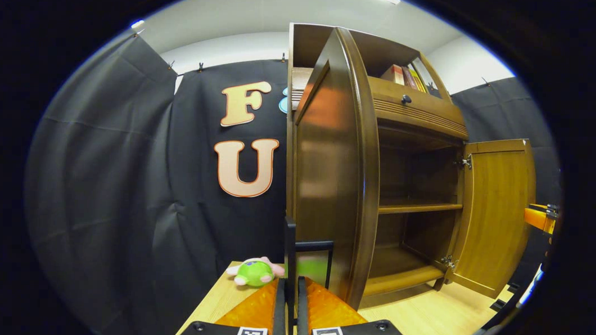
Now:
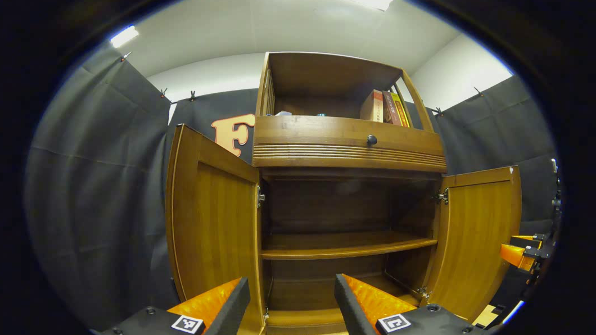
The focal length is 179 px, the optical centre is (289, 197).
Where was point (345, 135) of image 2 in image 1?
[381, 92]
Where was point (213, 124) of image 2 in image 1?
[224, 91]
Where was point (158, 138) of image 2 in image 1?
[164, 106]
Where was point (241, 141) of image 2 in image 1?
[254, 106]
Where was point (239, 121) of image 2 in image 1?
[252, 88]
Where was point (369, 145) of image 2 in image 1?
[404, 103]
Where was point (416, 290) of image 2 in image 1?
[440, 260]
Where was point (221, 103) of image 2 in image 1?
[231, 73]
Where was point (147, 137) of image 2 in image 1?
[152, 104]
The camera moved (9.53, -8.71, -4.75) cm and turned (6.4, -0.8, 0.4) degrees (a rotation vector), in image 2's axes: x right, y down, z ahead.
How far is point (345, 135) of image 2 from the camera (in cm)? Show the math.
In image 1: (381, 92)
Lens distortion: too large to triangulate
Depth: about 40.6 cm
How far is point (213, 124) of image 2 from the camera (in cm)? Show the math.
In image 1: (224, 91)
Lens distortion: too large to triangulate
Depth: about 95.5 cm
